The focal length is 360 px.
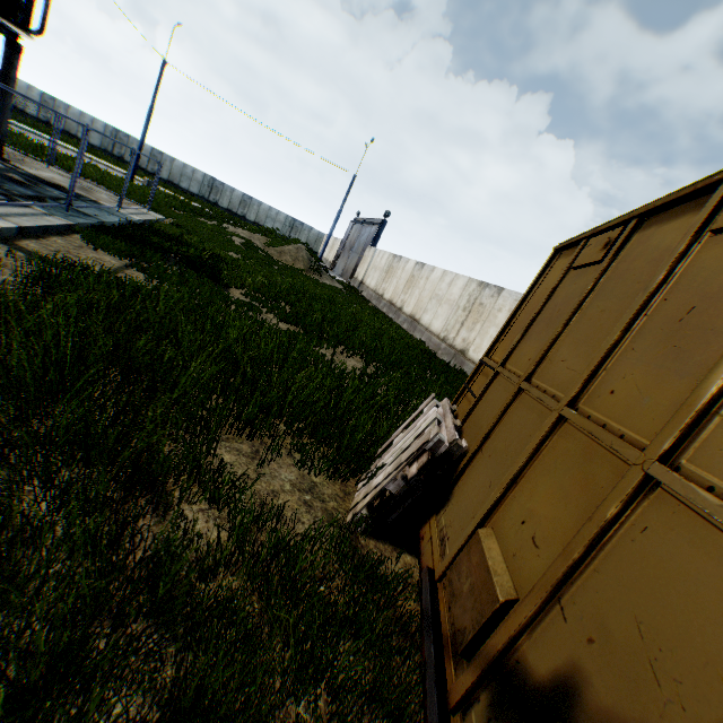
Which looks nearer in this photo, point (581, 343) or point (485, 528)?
point (485, 528)

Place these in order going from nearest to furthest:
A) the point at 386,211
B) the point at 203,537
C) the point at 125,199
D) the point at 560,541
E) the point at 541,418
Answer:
the point at 560,541 < the point at 541,418 < the point at 203,537 < the point at 125,199 < the point at 386,211

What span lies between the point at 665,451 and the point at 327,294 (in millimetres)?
16136

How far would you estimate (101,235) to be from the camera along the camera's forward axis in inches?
352

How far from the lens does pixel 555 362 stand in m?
2.89

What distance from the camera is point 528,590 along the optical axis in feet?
5.80

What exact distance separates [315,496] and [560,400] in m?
2.57

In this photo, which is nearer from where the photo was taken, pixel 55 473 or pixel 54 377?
pixel 55 473

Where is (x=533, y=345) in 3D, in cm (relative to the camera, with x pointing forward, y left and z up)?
(353, -168, 16)

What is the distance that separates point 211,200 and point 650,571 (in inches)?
2143

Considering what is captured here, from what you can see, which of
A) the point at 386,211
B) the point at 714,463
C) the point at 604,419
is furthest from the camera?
the point at 386,211

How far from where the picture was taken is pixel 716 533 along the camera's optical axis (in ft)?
3.77

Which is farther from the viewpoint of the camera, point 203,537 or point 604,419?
point 203,537

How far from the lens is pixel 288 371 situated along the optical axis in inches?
240

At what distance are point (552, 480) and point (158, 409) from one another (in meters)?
3.12

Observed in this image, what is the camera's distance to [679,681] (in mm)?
1027

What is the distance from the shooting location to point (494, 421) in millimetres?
3227

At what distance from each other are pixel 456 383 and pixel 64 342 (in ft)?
33.3

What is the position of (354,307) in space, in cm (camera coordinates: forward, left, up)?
(1659, 34, 246)

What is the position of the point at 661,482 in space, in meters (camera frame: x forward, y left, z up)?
(1.37, -1.14, -0.46)

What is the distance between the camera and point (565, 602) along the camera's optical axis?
1.53m

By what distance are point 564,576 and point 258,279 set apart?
37.7ft

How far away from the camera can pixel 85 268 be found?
6.48 meters
